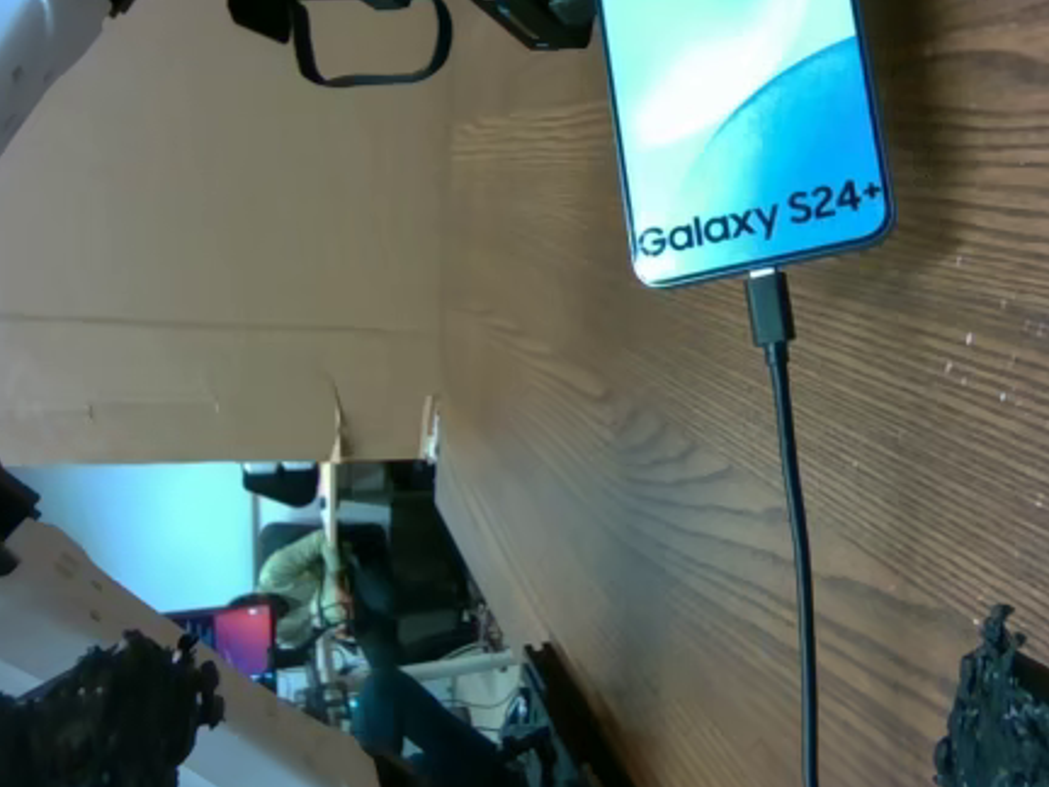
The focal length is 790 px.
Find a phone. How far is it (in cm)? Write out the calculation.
Position in the image: (741, 81)
Edge pixels: (618, 126), (873, 90)
Apparent size = sqrt((873 - 618)^2 + (126 - 90)^2) = 258 px
Actual size: about 7.3 cm
Depth = focal length * actual size / apparent size = 790 * 7.3 / 258 = 22.4 cm
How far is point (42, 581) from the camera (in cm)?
28.7
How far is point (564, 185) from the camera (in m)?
0.521
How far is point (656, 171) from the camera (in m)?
0.235
